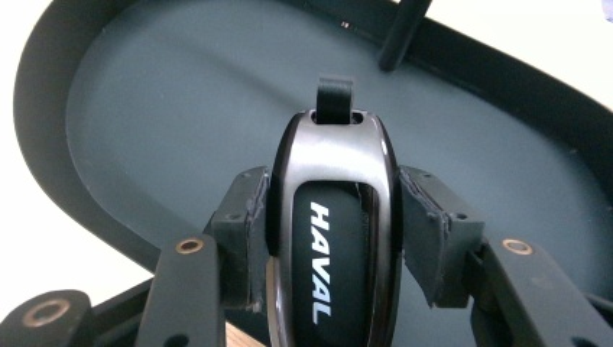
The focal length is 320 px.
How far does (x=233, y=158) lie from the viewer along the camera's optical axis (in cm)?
16.0

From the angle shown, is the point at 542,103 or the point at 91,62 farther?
the point at 91,62

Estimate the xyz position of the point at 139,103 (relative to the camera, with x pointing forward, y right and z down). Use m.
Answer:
(0.167, -0.089, -0.037)

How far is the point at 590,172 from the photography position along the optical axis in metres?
0.155

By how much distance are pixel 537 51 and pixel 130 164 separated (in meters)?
0.227

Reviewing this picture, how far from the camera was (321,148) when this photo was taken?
90 millimetres

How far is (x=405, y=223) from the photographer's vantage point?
87 millimetres

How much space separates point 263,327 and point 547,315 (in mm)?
118

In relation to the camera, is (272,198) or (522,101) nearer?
(272,198)

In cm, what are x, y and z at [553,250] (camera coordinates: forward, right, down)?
(14.9, 11.8, 3.7)

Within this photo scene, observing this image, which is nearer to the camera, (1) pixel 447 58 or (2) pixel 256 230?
(2) pixel 256 230

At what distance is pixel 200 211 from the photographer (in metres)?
0.155

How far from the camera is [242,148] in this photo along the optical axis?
16.1cm

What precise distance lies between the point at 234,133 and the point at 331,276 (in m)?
0.103

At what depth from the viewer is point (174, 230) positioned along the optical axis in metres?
0.153

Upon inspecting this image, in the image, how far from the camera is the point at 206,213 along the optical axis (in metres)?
0.155

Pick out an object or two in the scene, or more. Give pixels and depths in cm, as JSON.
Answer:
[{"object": "key fob", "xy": [333, 239], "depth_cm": 8.4}, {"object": "tray", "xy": [143, 109], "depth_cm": 16.7}]

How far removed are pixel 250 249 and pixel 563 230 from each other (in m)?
0.158
